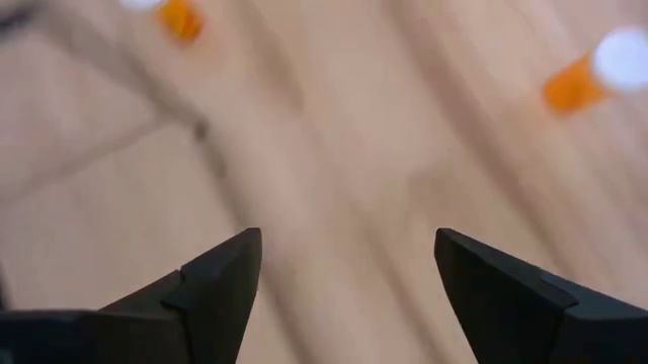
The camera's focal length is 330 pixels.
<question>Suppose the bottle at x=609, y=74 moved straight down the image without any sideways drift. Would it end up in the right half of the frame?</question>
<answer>yes</answer>
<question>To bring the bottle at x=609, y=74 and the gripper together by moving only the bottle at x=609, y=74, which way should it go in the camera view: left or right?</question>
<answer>left</answer>
